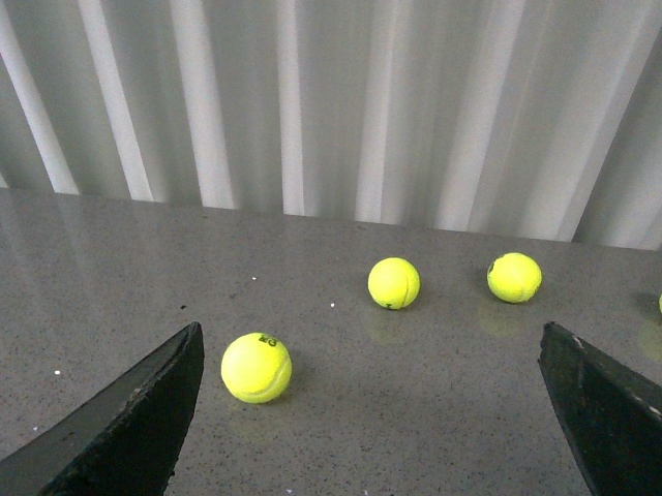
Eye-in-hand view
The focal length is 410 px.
For a student exercise: find the displacement, in the gripper frame, from the fingertips to the ball at (256, 364). Give it in centimetres. Answer in JSON. Count right and up and forward as positive. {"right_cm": -7.6, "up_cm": -20.5, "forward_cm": 19.8}
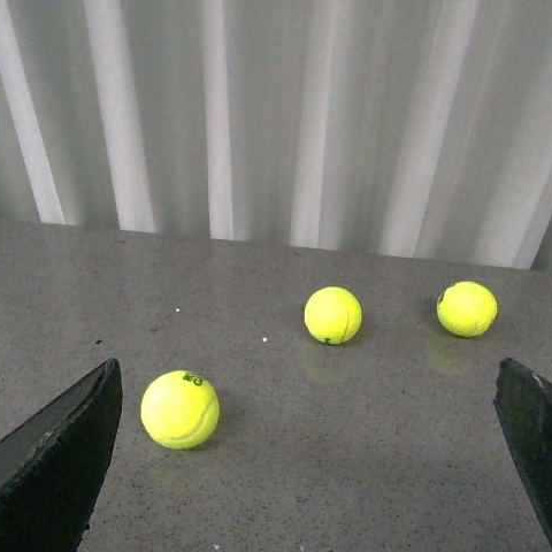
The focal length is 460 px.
For a student exercise: find the displacement, in the gripper frame, from the fingertips to the ball at (179, 407). Give it in centimetres. Answer in JSON. Count right and up and forward as positive. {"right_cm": -7.6, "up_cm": -20.6, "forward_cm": 19.6}
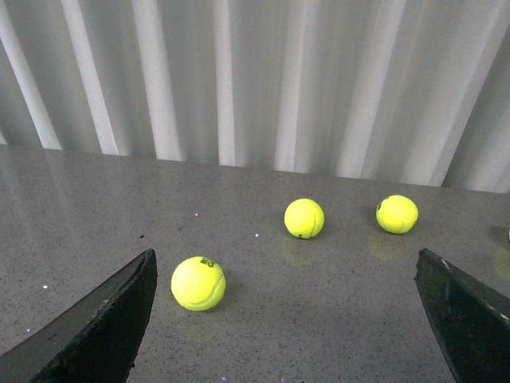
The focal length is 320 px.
For a student exercise: find the displacement, in the gripper frame, from the fingertips to the ball at (199, 283). Give it in centimetres. Answer in JSON. Use signs: + is right and up and forward. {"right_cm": -7.3, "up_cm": -20.8, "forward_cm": 19.6}
